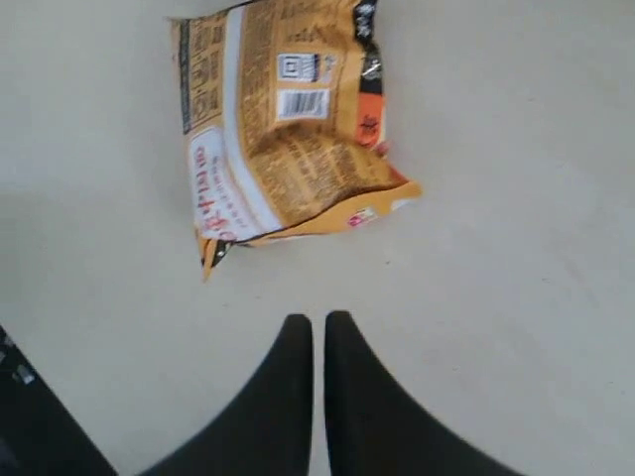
Query: dist the surface at (261, 75) to the surface at (28, 204) in centimeters? Round it. Reply in plain English.
Result: Straight-line distance, the surface at (261, 75) to the surface at (28, 204): 25 centimeters.
Query: I'd like the distance from the camera to the surface at (28, 204). Give it in centimeters. Round it. Answer in a sentence.
Result: From where the picture was taken, the surface at (28, 204) is about 39 centimeters away.
Query: What's the camera's distance to the surface at (327, 274) in centimeters? Round it. Answer in a sentence.
Result: The surface at (327, 274) is at a depth of 30 centimeters.
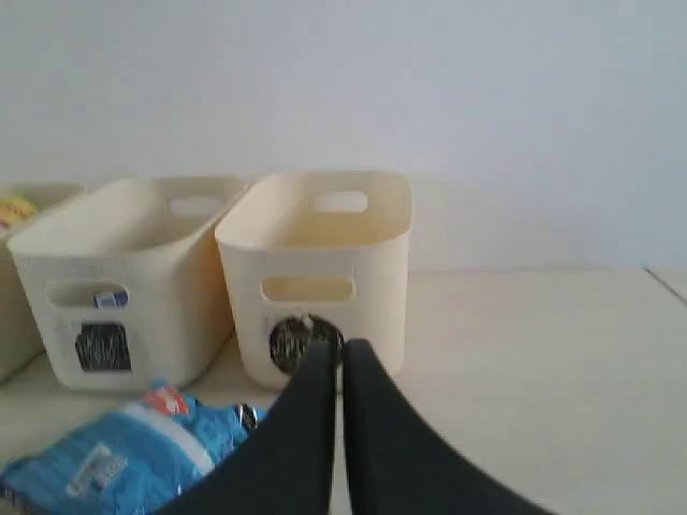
Query: dist the surface at (198, 67) to the surface at (481, 92) in centimeters? Round it. Reply in plain English.
Result: Straight-line distance, the surface at (198, 67) to the surface at (481, 92): 33 centimeters.
Query: I'd like the distance from the camera to the surface at (216, 234). Give it in centimeters. Round it. Answer in a sentence.
Result: From where the picture was taken, the surface at (216, 234) is about 46 centimeters away.
Query: What's the camera's distance to the surface at (444, 31) in centimeters? Round it. Answer in a sentence.
Result: The surface at (444, 31) is at a depth of 58 centimeters.
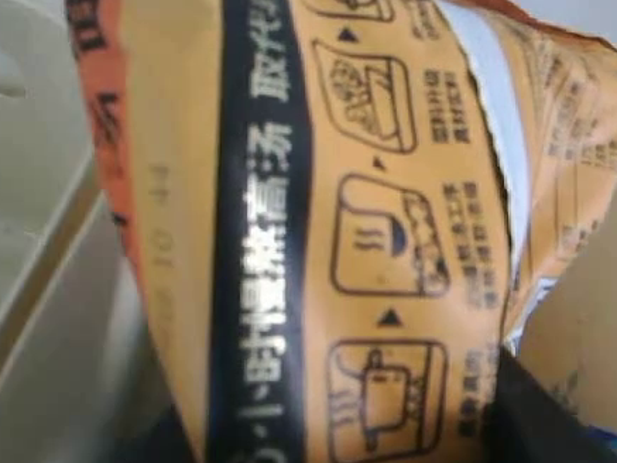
Query: dist the surface at (396, 414) to the surface at (610, 369) in centimeters? Round it. Reply in plain English.
Result: Straight-line distance, the surface at (396, 414) to the surface at (610, 369): 18 centimeters.
Query: I'd like the distance from the camera to the surface at (517, 170). Give it in centimeters. Round it. Answer in a sentence.
Result: From where the picture was taken, the surface at (517, 170) is about 8 centimeters away.
Query: What's the camera's distance to the surface at (17, 458) in centimeters? Round it. Answer in a sentence.
Result: The surface at (17, 458) is at a depth of 17 centimeters.
